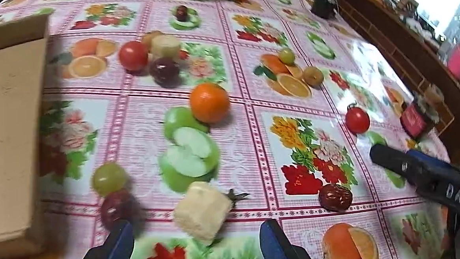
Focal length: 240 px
[request] If a person described the pale yellow fruit cube located at 202,211 as being to the left of the dark plum here, did they get it right?
[reply] no
[request] If something moved straight from the lens to each object at the same pace, which trip, to the orange located at 209,102 or the dark plum, would be quicker?
[reply] the dark plum
[request] If a laser pointer held at the dark plum put its dot on the orange located at 209,102, in which direction across the image was it shining, left or right?
[reply] right
[request] Would pushing the pale yellow fruit cube located at 202,211 toward the green grape located at 109,177 send it rightward in this image?
[reply] no
[request] Splitting the picture with one vertical line so the tomato located at 133,55 and the orange located at 209,102 land on different sides, which side gets the tomato located at 133,55: left or right?
[reply] left
[request] Printing this photo line by line beginning at the top, would the green grape located at 109,177 start printing later than the orange located at 209,102?
[reply] yes
